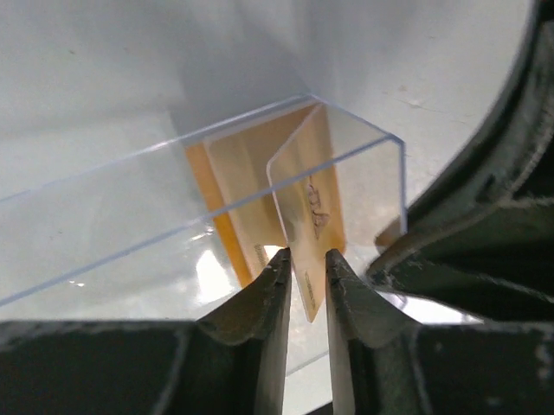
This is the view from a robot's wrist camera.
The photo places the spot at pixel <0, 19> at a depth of 126 mm.
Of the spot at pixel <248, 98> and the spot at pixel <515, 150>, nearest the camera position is the spot at pixel <515, 150>.
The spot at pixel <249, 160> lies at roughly 158 mm from the camera.
